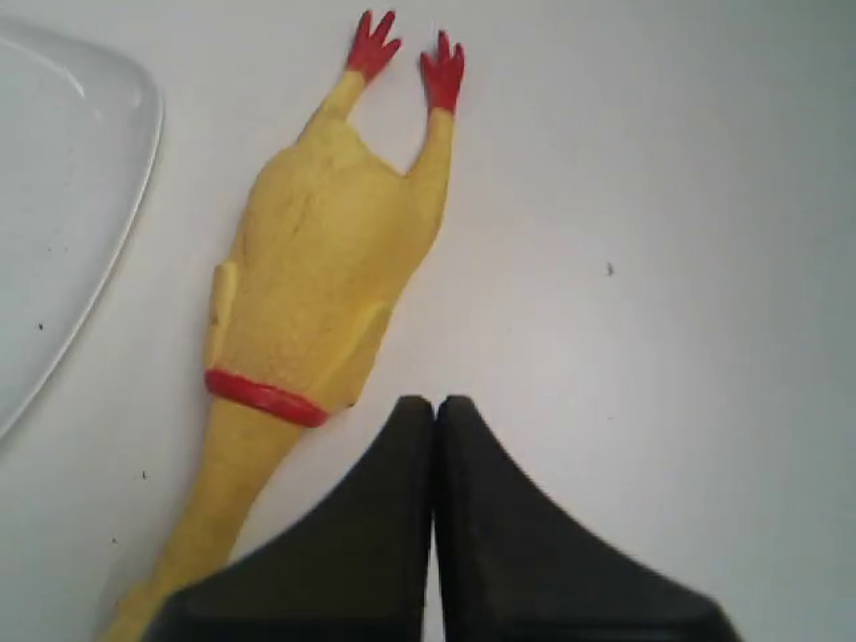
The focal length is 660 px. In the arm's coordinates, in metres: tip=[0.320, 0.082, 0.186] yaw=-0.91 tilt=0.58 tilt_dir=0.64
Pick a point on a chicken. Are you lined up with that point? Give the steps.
Chicken: pixel (337, 228)
Spot straight below the gripper: (414, 460)
Gap right in the image ≈ -0.034 m
Gap up in the image ≈ 0.093 m
Image right, in the arm's axes = (cos(yaw), sin(yaw)) = (cos(-0.91), sin(-0.91)) = (0.614, -0.790)
Image up, in the arm's axes = (-sin(yaw), cos(yaw)) = (0.790, 0.614)
Move = gap right × image right + gap up × image up = -0.034 × (0.614, -0.790) + 0.093 × (0.790, 0.614) = (0.053, 0.084) m
Goal = tip + move = (0.320, 0.082) + (0.053, 0.084) = (0.373, 0.166) m
Distance to move = √(0.053² + 0.084²) = 0.099 m
Lined up (within 0.02 m)? 0.099 ≥ 0.02, so no
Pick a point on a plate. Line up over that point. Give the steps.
Plate: pixel (82, 107)
Spot straight below the gripper: (414, 460)
Gap right in the image ≈ -0.182 m
Gap up in the image ≈ 0.182 m
Image right, in the arm's axes = (cos(yaw), sin(yaw)) = (cos(-0.91), sin(-0.91)) = (0.614, -0.790)
Image up, in the arm's axes = (-sin(yaw), cos(yaw)) = (0.790, 0.614)
Move = gap right × image right + gap up × image up = -0.182 × (0.614, -0.790) + 0.182 × (0.790, 0.614) = (0.032, 0.256) m
Goal = tip + move = (0.320, 0.082) + (0.032, 0.256) = (0.352, 0.338) m
Distance to move = √(0.032² + 0.256²) = 0.258 m
Lined up to begin with (within 0.02 m)? 0.258 ≥ 0.02, so no
